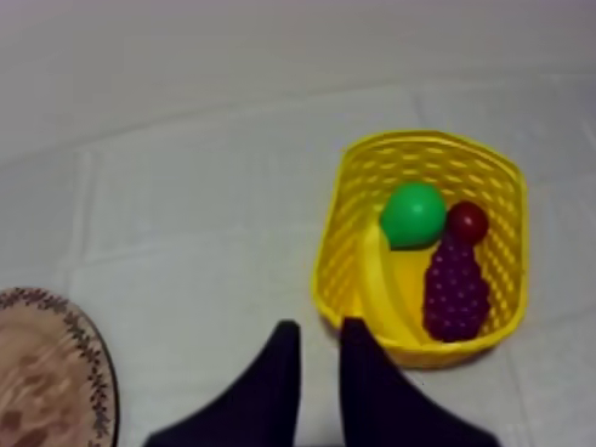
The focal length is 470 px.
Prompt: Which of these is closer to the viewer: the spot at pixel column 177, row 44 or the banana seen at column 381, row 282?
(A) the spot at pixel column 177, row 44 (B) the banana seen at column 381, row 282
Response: B

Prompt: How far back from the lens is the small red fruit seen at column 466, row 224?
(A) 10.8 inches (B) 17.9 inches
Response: B

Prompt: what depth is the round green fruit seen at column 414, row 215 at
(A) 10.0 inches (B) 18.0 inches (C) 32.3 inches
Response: B

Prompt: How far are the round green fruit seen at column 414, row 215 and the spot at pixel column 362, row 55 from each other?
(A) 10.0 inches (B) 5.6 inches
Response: A

